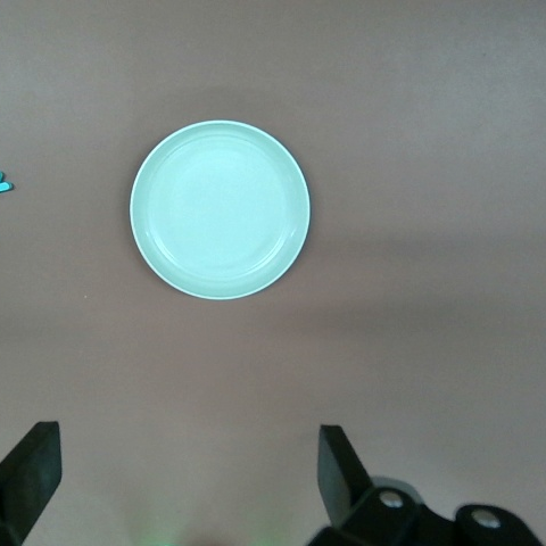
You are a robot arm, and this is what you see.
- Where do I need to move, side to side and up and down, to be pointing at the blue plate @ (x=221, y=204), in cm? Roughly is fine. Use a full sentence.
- For a straight-on approach to the blue plate, shift the end effector 1 centimeter to the right and 10 centimeters up.
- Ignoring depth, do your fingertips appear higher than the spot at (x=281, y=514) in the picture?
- Yes.
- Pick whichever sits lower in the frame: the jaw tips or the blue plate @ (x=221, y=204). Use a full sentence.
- In the frame, the jaw tips appear lower than the blue plate @ (x=221, y=204).
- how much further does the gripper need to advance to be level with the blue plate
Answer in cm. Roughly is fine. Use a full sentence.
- The gripper's remaining advance to be level with the blue plate is 35 centimeters.
